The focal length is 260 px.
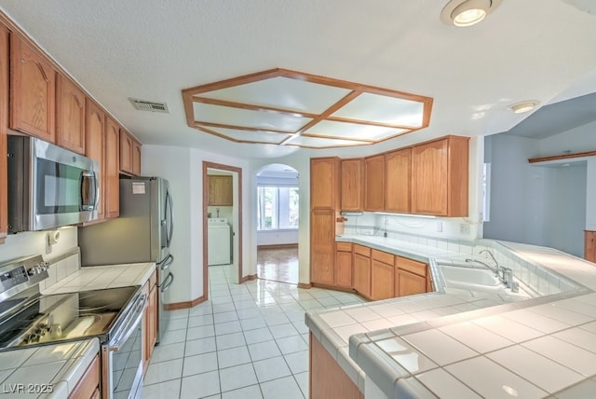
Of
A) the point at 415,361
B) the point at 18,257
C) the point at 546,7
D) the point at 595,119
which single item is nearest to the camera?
the point at 415,361

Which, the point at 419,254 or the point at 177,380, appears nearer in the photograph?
the point at 177,380

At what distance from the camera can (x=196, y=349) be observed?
8.31ft

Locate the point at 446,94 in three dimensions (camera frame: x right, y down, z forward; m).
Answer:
(1.04, -0.73, 1.79)

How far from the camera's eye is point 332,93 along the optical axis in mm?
1803

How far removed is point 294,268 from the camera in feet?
18.7

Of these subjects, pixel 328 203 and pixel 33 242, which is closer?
pixel 33 242

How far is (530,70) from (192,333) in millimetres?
3606

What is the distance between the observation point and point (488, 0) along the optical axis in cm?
92

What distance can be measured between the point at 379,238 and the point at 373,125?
209 cm

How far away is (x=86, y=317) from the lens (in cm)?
143

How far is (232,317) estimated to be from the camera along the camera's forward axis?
10.6 ft

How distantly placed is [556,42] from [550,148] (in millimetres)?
4550

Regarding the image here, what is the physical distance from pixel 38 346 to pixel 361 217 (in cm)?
405

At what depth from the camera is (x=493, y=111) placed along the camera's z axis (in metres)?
2.11

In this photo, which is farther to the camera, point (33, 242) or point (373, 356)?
point (33, 242)

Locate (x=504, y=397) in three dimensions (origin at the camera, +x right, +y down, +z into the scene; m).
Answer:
(0.44, 0.42, 0.54)

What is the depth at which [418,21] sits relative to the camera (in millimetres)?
1053

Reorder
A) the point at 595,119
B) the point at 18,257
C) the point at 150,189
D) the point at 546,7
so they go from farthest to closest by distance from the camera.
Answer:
the point at 595,119 → the point at 150,189 → the point at 18,257 → the point at 546,7

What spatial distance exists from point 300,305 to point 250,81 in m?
3.04

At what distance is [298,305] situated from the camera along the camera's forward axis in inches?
142

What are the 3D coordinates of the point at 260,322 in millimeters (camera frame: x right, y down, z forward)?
(-458, 1488, 3113)

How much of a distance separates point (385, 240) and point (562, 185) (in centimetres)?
362
